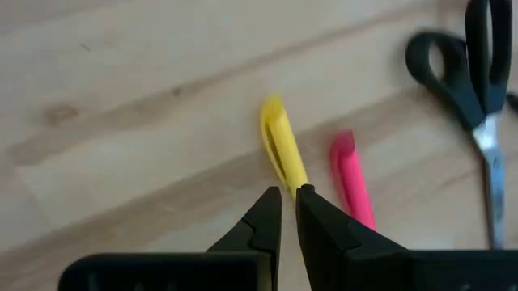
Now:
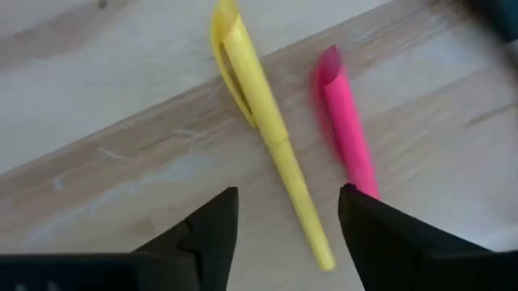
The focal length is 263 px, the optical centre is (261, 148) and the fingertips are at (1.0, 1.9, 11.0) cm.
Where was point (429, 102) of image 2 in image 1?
[414, 169]
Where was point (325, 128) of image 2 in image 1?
[339, 188]
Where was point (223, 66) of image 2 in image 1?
[267, 140]
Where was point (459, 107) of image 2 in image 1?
[435, 173]
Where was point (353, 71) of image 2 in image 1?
[360, 147]
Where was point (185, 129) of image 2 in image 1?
[230, 188]
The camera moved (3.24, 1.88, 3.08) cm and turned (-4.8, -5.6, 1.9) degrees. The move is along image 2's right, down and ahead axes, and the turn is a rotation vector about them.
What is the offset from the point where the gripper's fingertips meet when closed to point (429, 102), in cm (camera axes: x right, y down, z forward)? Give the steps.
In image 1: (414, 169)
Lens distortion: small
With the camera's turn undone = (414, 169) rotated by (4.8, 5.6, -1.9) degrees = (450, 142)
Shift in y = 142 − 102 = 40 px
Pixels from centre = 142 − 148 = -6 px
Depth = (focal length × move down − pixels from centre × move ahead) / shift = (263 × 1.88 − (-6) × 3.08) / 40 = (494.44 − (-18.48)) / 40 = 512.92 / 40 = 12.8 cm
Right of the camera = (x − centre x) × depth / focal length = (429 − 261) × 12.8 / 263 = 8.2 cm
Down from the camera = (y − centre y) × depth / focal length = (102 − 148) × 12.8 / 263 = -2.2 cm
From the fingertips = (right, down, depth) − fingertips = (8.2, -2.2, 12.8) − (1.0, 1.9, 11.0) = (7.2, -4.1, 1.8) cm
Would the fingertips close on that exact spot? no
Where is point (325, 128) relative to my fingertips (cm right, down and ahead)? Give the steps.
In image 1: (339, 188)
Lens distortion: small
With the camera's turn undone = (339, 188) rotated by (4.8, 5.6, -1.9) degrees = (368, 164)
Shift in x = 368 − 325 = 43 px
Pixels from centre = 368 − 261 = 107 px
Depth = (focal length × move right − pixels from centre × move ahead) / shift = (263 × 3.24 − 107 × 3.08) / 43 = (852.12 − 329.56) / 43 = 522.56 / 43 = 12.2 cm
Right of the camera = (x − centre x) × depth / focal length = (325 − 261) × 12.2 / 263 = 3.0 cm
Down from the camera = (y − centre y) × depth / focal length = (128 − 148) × 12.2 / 263 = -0.9 cm
From the fingertips = (right, down, depth) − fingertips = (3.0, -0.9, 12.2) − (1.0, 1.9, 11.0) = (2.0, -2.8, 1.2) cm
Would the fingertips close on that exact spot? no
